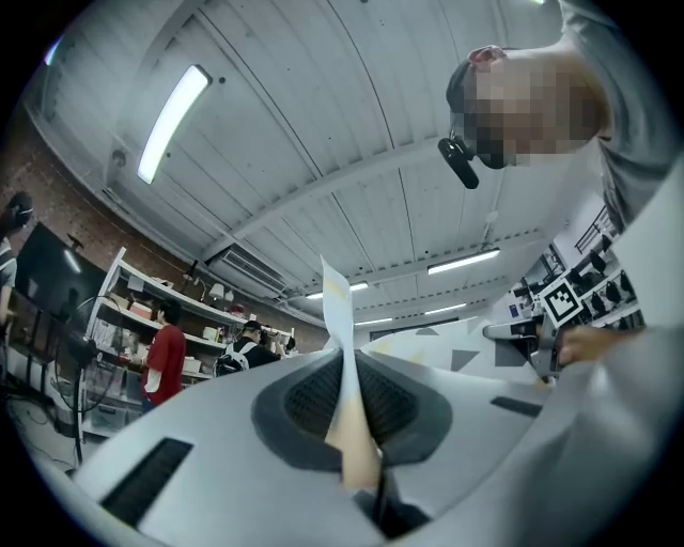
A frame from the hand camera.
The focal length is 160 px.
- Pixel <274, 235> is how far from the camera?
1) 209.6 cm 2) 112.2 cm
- 1) 209.6 cm
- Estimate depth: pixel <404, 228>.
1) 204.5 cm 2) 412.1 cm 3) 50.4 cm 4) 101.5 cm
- 1) 204.5 cm
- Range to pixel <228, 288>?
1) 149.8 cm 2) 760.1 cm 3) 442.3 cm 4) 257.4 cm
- 4) 257.4 cm
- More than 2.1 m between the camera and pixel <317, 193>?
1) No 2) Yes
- 1) No
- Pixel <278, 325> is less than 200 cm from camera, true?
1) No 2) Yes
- 1) No
